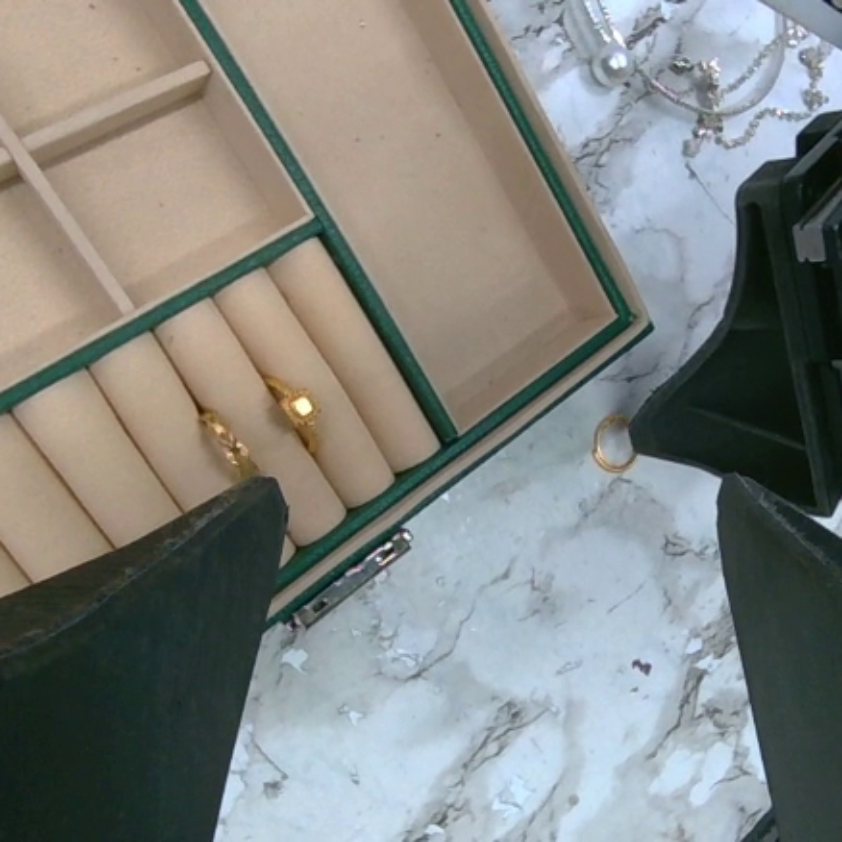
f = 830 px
Query: Forward gap along the tool axis between gripper tips and the green jewelry box at (70, 116) in centimetres? A rough figure will do. Leave out the unit.
Result: 9
Query: Should the hand be moved left or right to match up with the green jewelry box at (70, 116)?
Result: left
Query: What distance lies between the pearl at (612, 62) and the tips of the gripper in centimetres? A rough figure will do. Leave out the unit.
Result: 21
